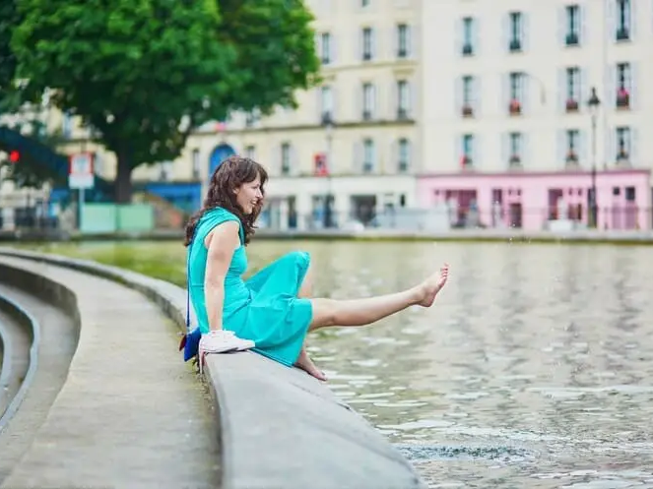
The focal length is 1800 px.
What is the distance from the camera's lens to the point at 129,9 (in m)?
55.1

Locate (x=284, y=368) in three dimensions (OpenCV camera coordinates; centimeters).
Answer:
(-23, 66, 962)

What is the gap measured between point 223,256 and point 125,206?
183 feet

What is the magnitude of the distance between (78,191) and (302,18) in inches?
589

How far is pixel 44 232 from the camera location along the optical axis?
6601 centimetres

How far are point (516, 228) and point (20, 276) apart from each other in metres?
53.5

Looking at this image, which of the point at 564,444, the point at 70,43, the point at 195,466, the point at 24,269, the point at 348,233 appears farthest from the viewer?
the point at 348,233

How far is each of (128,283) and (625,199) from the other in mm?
60815

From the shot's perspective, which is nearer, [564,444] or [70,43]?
[564,444]

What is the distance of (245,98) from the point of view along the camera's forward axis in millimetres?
59143

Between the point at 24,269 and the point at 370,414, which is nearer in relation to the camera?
the point at 370,414

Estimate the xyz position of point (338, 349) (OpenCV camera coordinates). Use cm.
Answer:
(11, 95, 1630)

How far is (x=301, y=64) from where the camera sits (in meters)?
62.8

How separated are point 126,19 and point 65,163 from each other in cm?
1781

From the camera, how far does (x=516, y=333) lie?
712 inches

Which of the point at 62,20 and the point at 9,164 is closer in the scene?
the point at 62,20

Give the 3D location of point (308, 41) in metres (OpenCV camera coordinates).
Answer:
(-0.62, -7.04, 62.40)

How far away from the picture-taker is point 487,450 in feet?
31.3

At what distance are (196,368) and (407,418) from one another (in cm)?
142

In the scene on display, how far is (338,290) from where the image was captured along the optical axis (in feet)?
84.4

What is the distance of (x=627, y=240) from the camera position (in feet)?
182

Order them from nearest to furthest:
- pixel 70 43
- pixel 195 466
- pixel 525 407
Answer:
pixel 195 466 → pixel 525 407 → pixel 70 43

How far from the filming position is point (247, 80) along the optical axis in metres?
58.0
